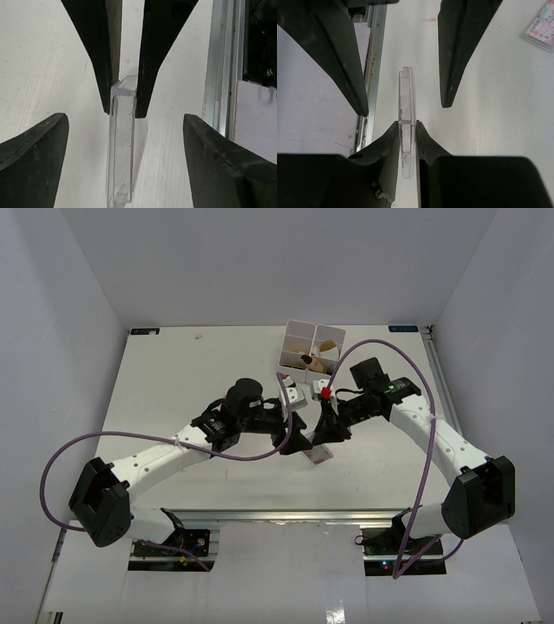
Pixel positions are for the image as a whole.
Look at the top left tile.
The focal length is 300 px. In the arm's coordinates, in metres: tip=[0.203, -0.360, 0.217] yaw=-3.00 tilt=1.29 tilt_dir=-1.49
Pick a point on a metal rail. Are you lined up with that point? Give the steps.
Metal rail: at (221, 54)
Going straight down, the gripper lands at: (124, 121)
Error right in the image ≈ 0.163 m
Error up in the image ≈ 0.162 m
Image right, in the arm's axes = (cos(yaw), sin(yaw)) = (cos(-3.00), sin(-3.00)) = (-0.990, -0.141)
Image up, in the arm's axes = (-sin(yaw), cos(yaw)) = (0.141, -0.990)
Move = error right × image right + error up × image up = 0.163 × (-0.990, -0.141) + 0.162 × (0.141, -0.990) = (-0.139, -0.183) m
Target = tip + move = (0.203, -0.360) + (-0.139, -0.183) = (0.064, -0.543) m
Length of the move = √((-0.139)² + (-0.183)²) = 0.230 m
Lined up (within 0.02 m)? 0.230 ≥ 0.02, so no
